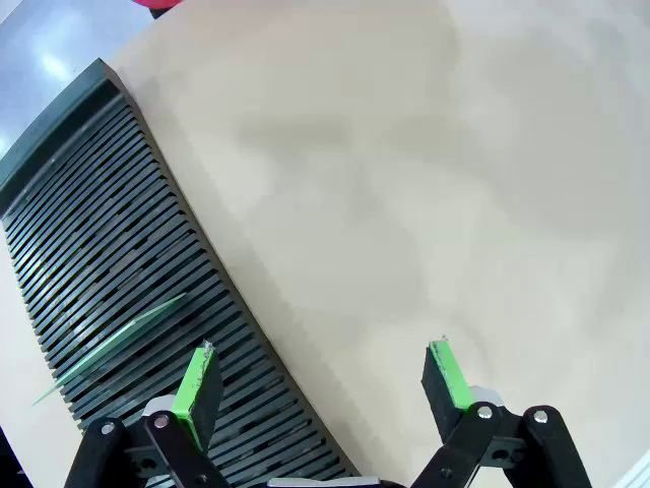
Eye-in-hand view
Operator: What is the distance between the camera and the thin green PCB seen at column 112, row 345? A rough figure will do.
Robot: 22cm
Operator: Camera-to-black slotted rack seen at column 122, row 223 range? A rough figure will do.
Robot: 24cm
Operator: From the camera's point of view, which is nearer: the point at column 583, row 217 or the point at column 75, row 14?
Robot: the point at column 583, row 217
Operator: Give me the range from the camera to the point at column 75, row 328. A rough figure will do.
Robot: 24cm
